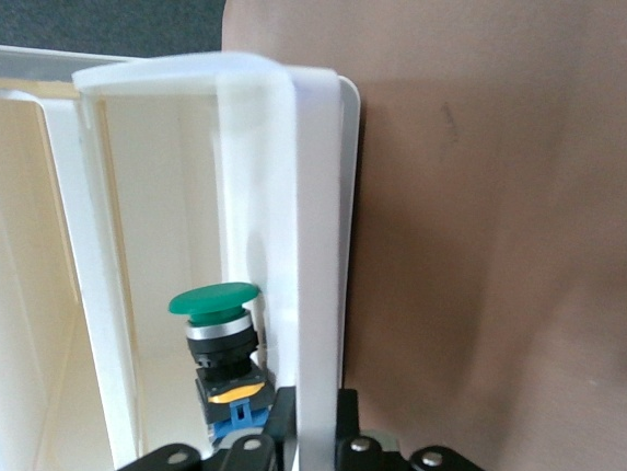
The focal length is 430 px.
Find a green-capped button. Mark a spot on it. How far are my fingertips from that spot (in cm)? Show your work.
Where the fingertips would meet: at (317, 428), depth ≈ 16.4 cm
Green-capped button: at (215, 303), depth ≈ 20.6 cm
Ahead = object depth - fingertip depth = 20.6 - 16.4 = 4.2 cm
Right of the fingertips ≈ -5.2 cm
Down from the fingertips ≈ -4.5 cm
Straight-line distance = sqrt(ahead^2 + right^2 + down^2) = sqrt(4.2^2 + (-5.2)^2 + (-4.5)^2) = 8.1 cm
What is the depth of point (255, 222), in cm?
24.5
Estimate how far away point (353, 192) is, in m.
0.280
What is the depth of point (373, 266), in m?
0.267
